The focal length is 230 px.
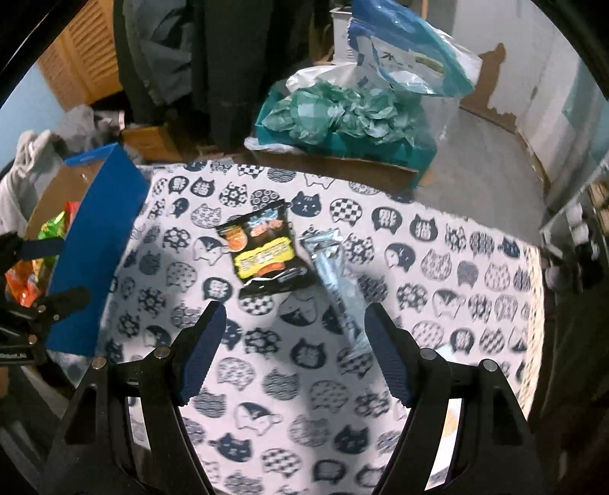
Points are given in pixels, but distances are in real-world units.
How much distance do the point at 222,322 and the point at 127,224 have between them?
312mm

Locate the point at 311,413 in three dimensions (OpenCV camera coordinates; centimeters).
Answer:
(1.8, 17.7, 20.2)

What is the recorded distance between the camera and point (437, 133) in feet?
0.95

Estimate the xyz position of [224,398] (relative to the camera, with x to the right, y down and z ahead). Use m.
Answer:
(-0.077, 0.167, 0.212)

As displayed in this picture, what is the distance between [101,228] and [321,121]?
0.36 m

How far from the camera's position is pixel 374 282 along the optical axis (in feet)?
0.86

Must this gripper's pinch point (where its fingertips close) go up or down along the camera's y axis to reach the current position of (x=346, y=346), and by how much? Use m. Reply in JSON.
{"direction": "down", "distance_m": 0.073}

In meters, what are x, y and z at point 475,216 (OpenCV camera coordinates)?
(0.705, -0.116, 0.709)

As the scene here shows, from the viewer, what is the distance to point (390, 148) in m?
0.37

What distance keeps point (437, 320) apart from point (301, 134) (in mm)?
319

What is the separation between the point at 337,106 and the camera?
13.30 inches

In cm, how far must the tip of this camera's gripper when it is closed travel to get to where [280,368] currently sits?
13.9

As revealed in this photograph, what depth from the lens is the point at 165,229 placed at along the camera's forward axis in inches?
11.41

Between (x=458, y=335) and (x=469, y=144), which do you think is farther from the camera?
(x=469, y=144)

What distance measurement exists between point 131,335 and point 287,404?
0.21 metres

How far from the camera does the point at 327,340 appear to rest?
24.1 cm

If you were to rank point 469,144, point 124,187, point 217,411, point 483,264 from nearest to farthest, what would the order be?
point 217,411
point 483,264
point 124,187
point 469,144

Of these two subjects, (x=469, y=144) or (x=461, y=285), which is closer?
(x=461, y=285)

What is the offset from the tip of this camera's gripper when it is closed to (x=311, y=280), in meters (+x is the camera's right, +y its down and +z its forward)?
(0.017, 0.000, 0.121)

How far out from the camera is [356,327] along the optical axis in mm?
227

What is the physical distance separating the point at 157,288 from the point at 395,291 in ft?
0.96

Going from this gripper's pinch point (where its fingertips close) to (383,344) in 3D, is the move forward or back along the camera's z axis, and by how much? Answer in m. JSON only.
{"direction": "back", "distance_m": 0.041}

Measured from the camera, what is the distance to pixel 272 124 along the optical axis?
0.37 metres

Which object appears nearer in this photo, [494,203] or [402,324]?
[402,324]

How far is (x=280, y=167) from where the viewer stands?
46.5 centimetres

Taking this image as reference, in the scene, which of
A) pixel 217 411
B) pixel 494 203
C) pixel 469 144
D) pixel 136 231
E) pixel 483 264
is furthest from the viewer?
pixel 469 144

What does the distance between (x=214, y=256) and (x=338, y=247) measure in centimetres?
15.2
